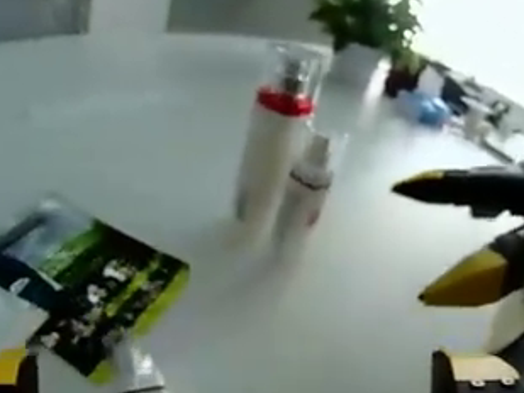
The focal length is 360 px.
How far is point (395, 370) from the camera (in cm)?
22.2
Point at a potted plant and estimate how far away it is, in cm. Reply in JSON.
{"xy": [370, 19], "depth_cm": 83.3}
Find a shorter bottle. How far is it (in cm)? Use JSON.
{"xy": [311, 177], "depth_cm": 25.0}
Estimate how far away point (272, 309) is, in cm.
25.7
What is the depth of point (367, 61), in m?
0.887
